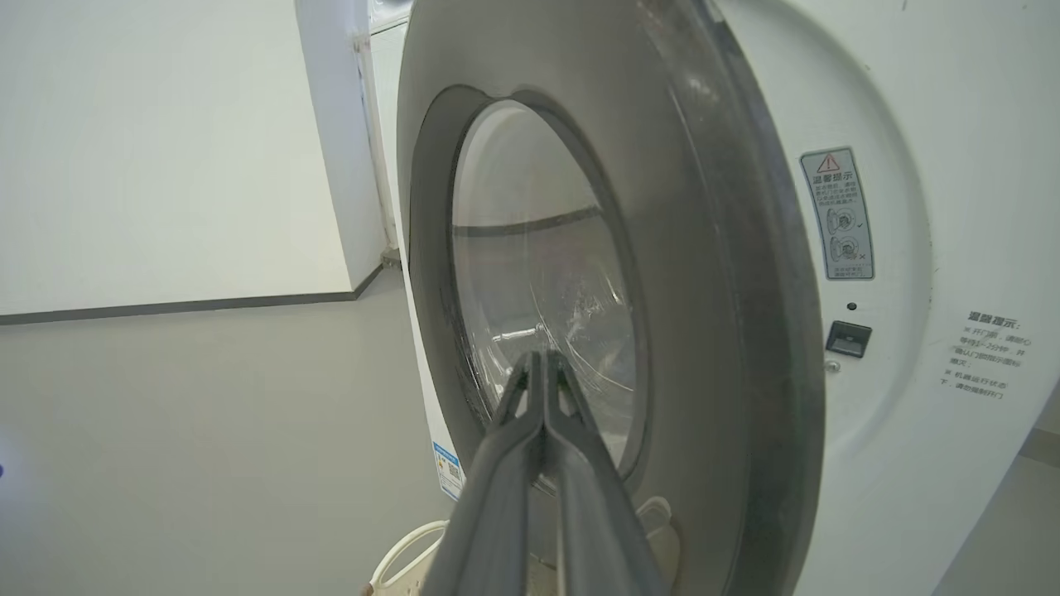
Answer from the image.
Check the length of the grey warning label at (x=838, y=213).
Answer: 7.8 cm
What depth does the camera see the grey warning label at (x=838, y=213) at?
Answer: 23.5 cm
